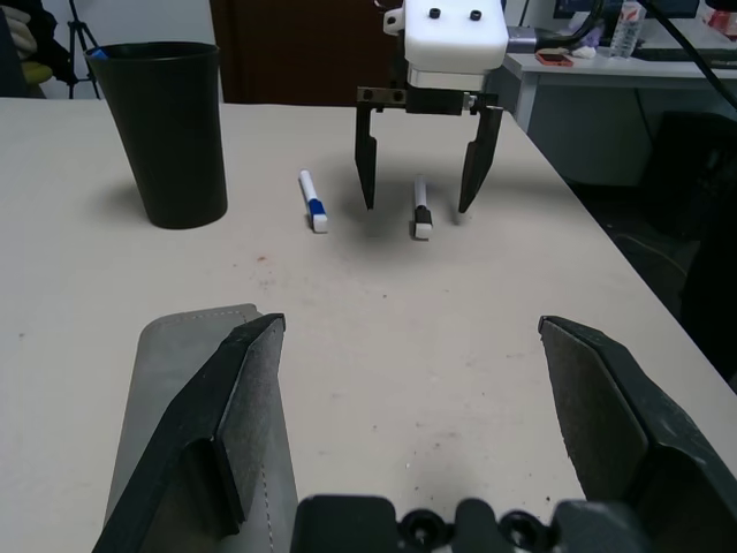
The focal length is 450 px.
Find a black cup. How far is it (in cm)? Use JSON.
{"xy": [159, 85], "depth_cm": 26.8}
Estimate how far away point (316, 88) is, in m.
1.90
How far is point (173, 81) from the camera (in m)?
0.27
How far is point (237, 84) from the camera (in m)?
1.90
